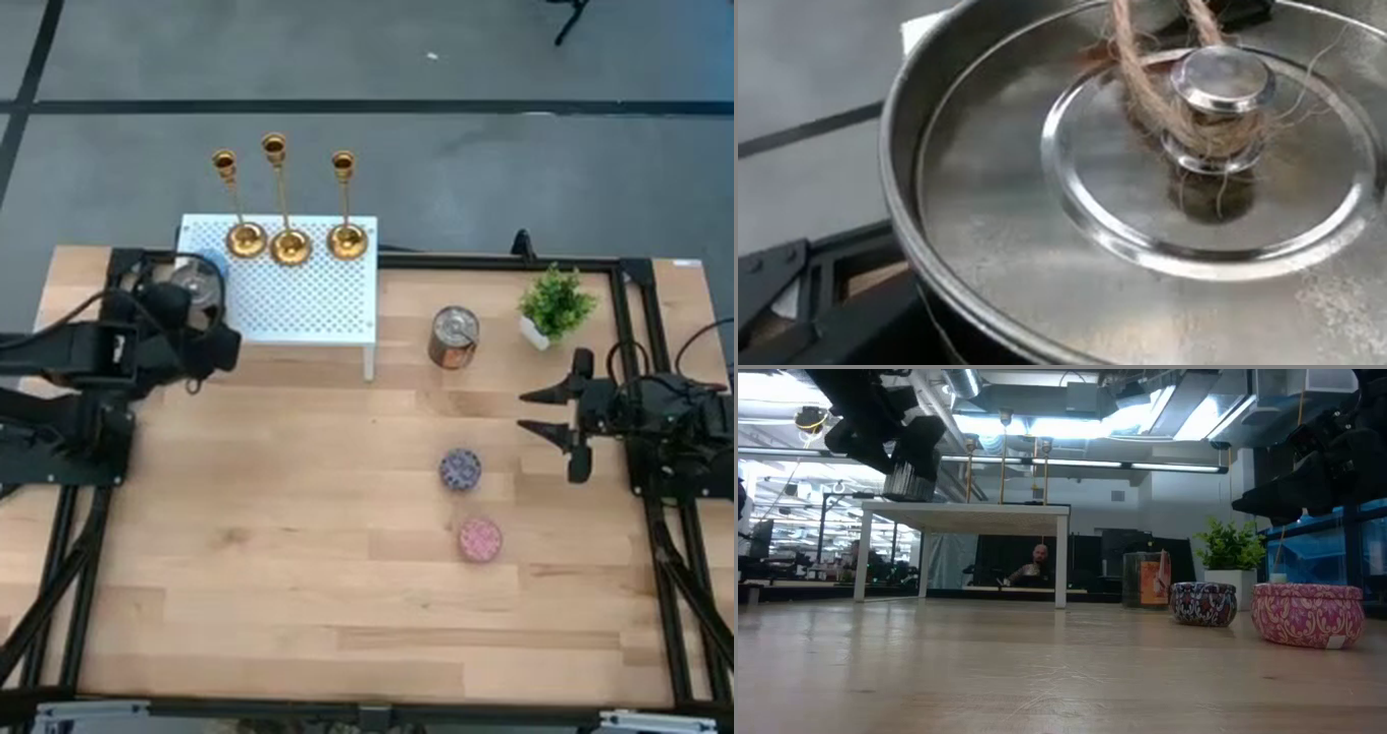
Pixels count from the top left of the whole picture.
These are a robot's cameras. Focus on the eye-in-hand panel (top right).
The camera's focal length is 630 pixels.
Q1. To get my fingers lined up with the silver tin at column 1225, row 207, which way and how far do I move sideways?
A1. 4 millimetres to the right.

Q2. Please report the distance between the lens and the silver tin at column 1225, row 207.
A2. Roughly 90 millimetres.

